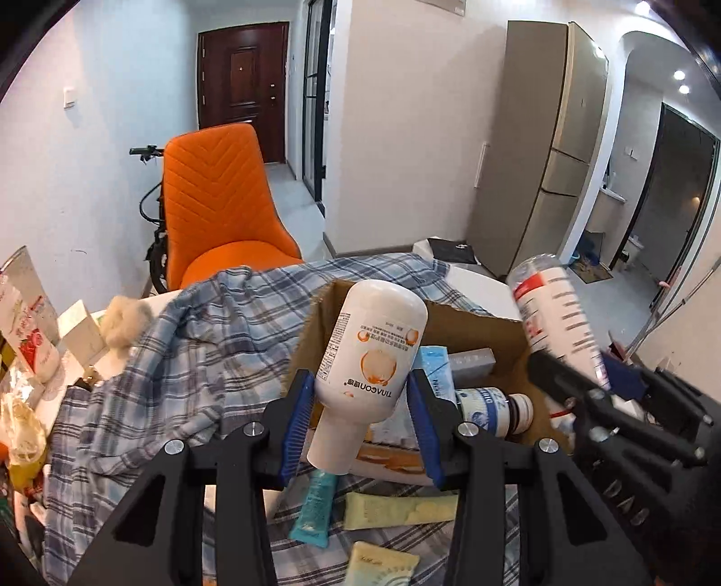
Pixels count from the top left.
<question>Tell me the distance from the viewpoint to the spot at pixel column 471, row 460. I need it in mm. Digits only.</question>
<answer>63</answer>
<question>Please determine whether the spot at pixel column 291, row 136 is closer to the camera than the spot at pixel column 464, row 466. Write 1 for yes and 0 for no.</question>
<answer>0</answer>
<question>Who is nearer to the camera, the spot at pixel column 398, row 157 or the spot at pixel column 351, row 337?</question>
<answer>spot at pixel column 351, row 337</answer>
<question>Tell me if the spot at pixel column 502, row 445 is nearer to the camera than 30 mm. Write 1 for yes and 0 for no.</question>
<answer>0</answer>
<question>Say the depth of the spot at pixel column 553, row 240. I need it in mm. Digits only.</question>
<answer>1474</answer>
